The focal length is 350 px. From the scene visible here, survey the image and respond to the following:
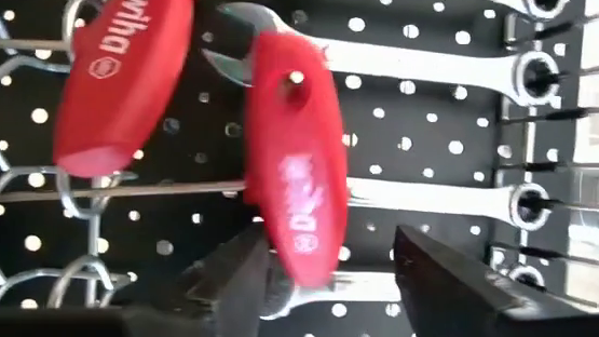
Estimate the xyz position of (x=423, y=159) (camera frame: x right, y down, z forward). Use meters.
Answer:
(0.057, -0.004, 0.160)

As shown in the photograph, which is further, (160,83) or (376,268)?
(376,268)

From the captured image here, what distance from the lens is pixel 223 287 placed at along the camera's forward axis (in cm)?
6.6

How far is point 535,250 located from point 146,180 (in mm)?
179

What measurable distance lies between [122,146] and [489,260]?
0.528 feet

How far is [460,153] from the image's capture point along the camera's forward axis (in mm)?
162

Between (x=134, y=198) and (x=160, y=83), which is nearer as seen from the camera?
(x=160, y=83)

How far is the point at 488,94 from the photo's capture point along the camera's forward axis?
0.536 feet

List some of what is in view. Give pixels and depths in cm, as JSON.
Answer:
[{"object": "red handle", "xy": [311, 267], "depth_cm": 10.6}]

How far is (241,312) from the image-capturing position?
0.251ft

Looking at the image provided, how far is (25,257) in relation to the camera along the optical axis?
5.49 inches

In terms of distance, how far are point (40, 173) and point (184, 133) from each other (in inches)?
2.33

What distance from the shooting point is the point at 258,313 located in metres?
0.093

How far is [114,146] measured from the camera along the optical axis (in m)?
0.084

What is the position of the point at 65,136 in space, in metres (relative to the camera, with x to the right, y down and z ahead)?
(-0.056, -0.008, 0.083)

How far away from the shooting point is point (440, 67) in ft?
0.475

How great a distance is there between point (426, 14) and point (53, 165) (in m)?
0.172

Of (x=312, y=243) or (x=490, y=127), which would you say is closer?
(x=312, y=243)
